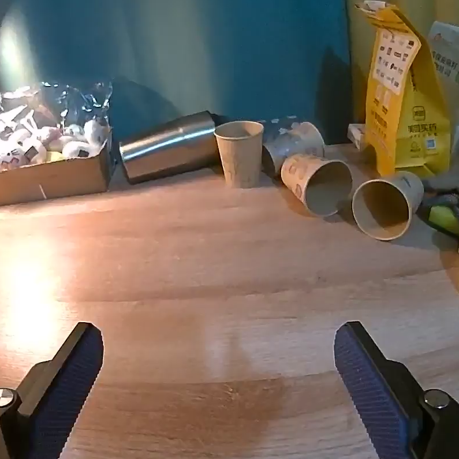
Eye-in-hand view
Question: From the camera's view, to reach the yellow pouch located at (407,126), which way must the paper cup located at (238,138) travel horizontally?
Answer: Right

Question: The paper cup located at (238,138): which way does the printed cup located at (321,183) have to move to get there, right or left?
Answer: Left

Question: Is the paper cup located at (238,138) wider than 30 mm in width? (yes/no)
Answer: Yes

